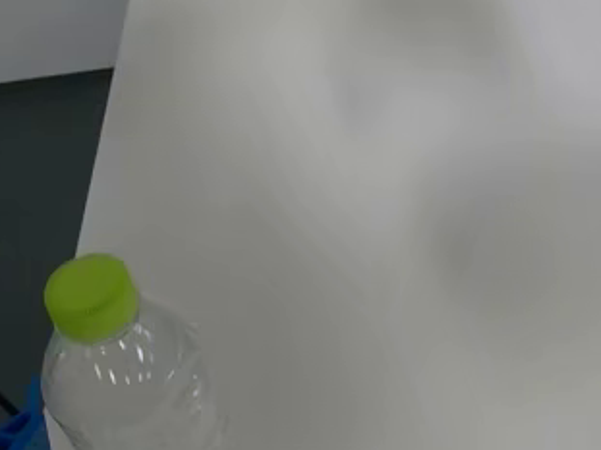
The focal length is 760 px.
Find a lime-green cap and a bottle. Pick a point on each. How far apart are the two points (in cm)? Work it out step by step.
Lime-green cap: at (87, 296), depth ≈ 26.5 cm
Bottle: at (132, 389), depth ≈ 27.8 cm
Gap in the image plane ≈ 3.8 cm
Depth gap = 27.8 − 26.5 = 1.3 cm
Distance = √(gap in the image plane² + depth gap²) = √(3.8² + 1.3²) = 4.0 cm
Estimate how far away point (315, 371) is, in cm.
47.6
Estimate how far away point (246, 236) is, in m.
0.563
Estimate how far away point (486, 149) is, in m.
0.621
